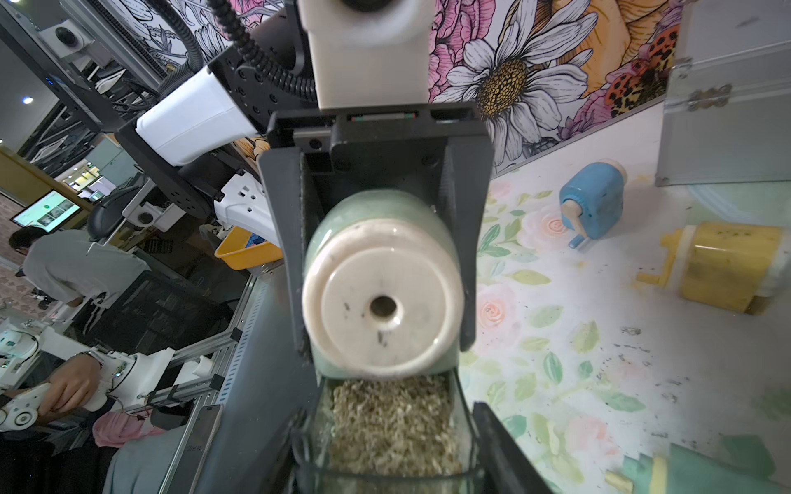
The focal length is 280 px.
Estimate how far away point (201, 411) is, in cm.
59.8
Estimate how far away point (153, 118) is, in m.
0.277
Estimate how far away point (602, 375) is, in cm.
31.2
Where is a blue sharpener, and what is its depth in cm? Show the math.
Location: (591, 194)
Opposite edges: (586, 166), (604, 234)
Size in the image = √((604 − 586)² + (234 − 166)²) = 70 px
Real size ≈ 9.3 cm
Distance = focal length × real size ÷ size in the image = 280 × 9.3 ÷ 70 = 37.2 cm
